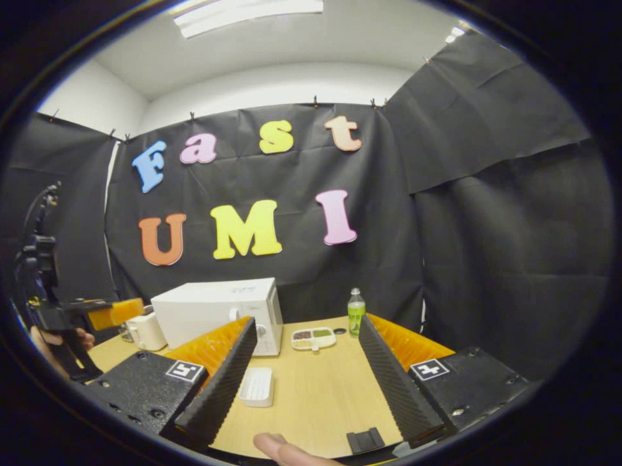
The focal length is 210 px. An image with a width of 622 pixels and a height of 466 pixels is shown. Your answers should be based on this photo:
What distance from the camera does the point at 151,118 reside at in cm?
98.5

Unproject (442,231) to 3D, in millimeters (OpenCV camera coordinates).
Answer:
(610, -12, 816)

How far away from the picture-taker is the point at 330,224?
1.001 m

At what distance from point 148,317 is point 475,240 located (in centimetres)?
125.9

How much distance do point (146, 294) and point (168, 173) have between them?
0.782 meters

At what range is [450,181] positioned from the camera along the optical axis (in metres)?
0.716

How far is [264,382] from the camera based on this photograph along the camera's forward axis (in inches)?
14.95

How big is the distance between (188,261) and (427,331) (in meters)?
1.358

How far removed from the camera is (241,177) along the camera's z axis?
0.999 meters

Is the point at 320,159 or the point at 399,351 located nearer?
the point at 399,351

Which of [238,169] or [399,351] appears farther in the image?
[238,169]

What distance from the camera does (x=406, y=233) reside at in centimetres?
100.0

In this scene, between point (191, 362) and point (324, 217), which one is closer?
point (191, 362)

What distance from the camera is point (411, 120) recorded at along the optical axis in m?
0.870

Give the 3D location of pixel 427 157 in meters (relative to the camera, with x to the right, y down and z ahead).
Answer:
(0.573, -0.417, 0.828)

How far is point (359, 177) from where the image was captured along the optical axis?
1.021m

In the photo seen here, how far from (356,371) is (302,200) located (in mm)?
862

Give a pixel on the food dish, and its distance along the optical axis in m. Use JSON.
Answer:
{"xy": [312, 338], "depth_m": 0.671}
